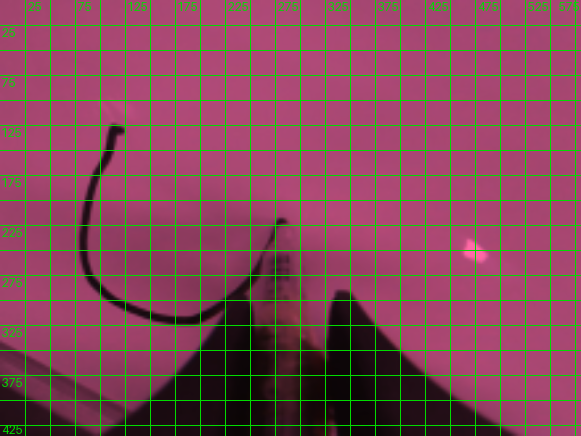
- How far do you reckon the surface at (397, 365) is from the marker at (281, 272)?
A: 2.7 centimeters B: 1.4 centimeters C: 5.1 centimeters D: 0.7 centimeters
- C
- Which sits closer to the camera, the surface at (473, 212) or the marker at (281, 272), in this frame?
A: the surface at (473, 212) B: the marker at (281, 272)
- B
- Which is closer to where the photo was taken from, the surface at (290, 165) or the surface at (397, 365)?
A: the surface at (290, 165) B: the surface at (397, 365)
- B
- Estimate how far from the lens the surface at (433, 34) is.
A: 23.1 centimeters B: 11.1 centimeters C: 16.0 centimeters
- C
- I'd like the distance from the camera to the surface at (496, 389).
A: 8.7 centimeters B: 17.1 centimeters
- B
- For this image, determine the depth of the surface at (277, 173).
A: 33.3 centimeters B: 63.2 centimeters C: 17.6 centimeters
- C
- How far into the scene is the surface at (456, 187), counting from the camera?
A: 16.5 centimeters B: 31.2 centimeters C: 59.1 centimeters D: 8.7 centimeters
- A
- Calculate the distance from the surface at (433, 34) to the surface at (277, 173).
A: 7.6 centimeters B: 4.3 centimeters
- A
